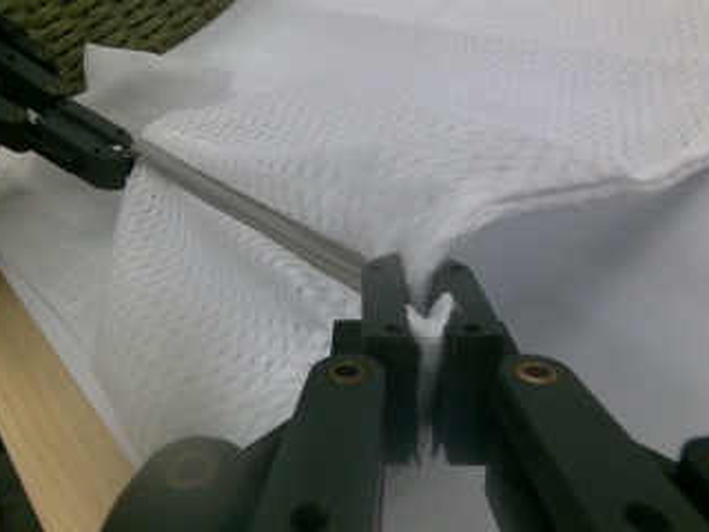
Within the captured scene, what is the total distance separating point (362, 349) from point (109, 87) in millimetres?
314

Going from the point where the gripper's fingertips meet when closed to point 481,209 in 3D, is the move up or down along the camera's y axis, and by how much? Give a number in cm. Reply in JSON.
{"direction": "up", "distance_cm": 2.0}

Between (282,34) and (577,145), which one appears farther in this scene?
(282,34)

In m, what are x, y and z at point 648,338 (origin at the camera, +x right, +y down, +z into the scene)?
(0.097, 0.024, 0.155)

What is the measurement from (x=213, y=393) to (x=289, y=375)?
0.027 m

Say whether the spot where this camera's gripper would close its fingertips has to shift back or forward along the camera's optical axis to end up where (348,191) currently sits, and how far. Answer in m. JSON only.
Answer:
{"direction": "forward", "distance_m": 0.049}

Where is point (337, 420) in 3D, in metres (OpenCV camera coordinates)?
(-0.002, 0.019, 0.060)

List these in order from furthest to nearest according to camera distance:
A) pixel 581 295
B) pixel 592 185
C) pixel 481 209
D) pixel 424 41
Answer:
1. pixel 424 41
2. pixel 581 295
3. pixel 592 185
4. pixel 481 209

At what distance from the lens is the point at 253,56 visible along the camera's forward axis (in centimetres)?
35.1

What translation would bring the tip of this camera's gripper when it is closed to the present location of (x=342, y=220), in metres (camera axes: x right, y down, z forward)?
(-0.016, -0.021, 0.041)

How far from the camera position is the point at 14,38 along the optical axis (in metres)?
0.235

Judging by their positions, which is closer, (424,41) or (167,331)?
(167,331)

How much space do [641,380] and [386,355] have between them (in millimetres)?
113

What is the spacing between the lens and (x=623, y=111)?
0.212 meters

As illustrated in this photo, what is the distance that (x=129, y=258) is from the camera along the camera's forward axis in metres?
0.190

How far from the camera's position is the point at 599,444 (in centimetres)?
5.4

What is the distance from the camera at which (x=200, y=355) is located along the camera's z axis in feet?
0.494

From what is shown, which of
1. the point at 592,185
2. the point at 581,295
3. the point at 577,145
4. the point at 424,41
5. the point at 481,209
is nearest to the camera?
the point at 481,209

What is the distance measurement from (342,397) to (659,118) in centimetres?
20.9

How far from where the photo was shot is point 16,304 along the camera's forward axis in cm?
27.5

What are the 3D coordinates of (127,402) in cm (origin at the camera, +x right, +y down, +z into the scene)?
(-7.6, 4.6, 16.4)

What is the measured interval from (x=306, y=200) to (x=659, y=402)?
12.8 cm

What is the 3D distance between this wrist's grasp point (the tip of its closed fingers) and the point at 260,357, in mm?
49

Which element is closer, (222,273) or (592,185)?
(592,185)

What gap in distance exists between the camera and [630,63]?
9.02 inches

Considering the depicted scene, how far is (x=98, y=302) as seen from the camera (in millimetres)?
239
